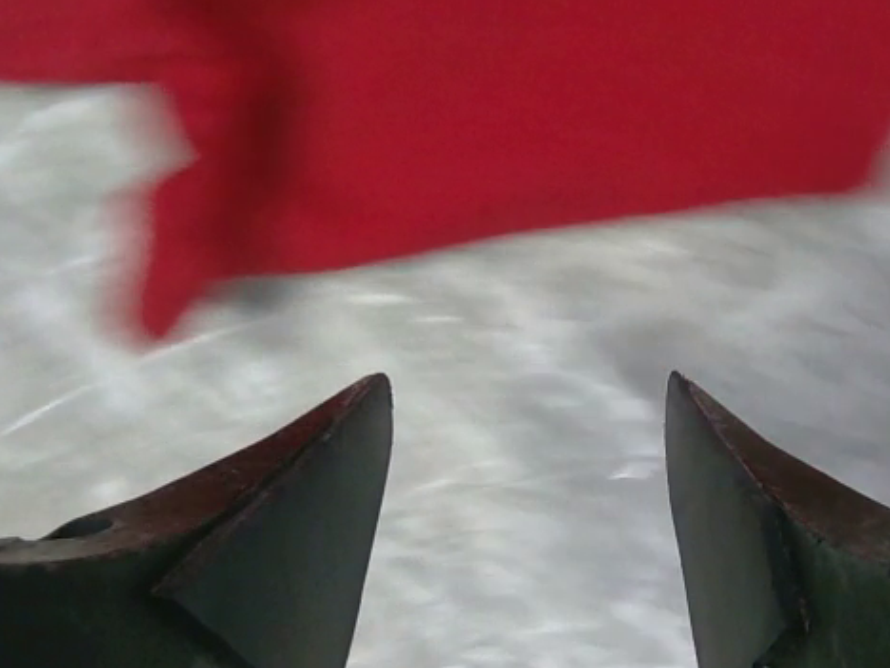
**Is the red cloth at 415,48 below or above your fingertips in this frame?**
In the frame, the red cloth at 415,48 is above the fingertips.

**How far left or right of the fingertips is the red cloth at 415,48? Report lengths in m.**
It comes to 0.028 m left.

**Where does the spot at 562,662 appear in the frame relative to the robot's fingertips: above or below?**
In the frame, the spot at 562,662 is below the robot's fingertips.

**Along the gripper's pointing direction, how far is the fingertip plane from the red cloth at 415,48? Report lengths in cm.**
8.0 cm.

